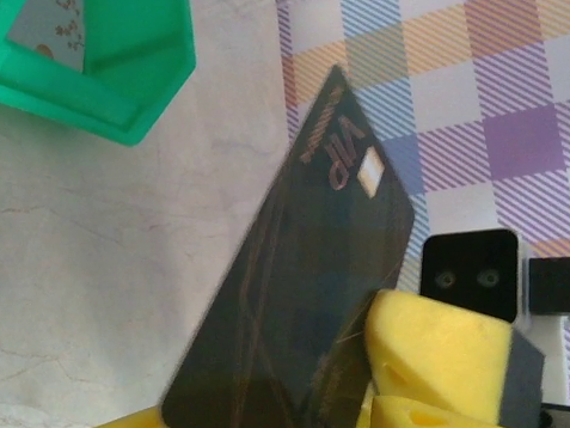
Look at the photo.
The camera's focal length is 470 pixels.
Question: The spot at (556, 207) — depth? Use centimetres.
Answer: 60.2

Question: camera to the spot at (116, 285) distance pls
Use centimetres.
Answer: 30.8

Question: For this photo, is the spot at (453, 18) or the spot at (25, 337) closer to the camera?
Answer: spot at (25, 337)

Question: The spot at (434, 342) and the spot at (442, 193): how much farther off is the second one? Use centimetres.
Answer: 55.1

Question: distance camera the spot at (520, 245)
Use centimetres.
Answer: 18.9

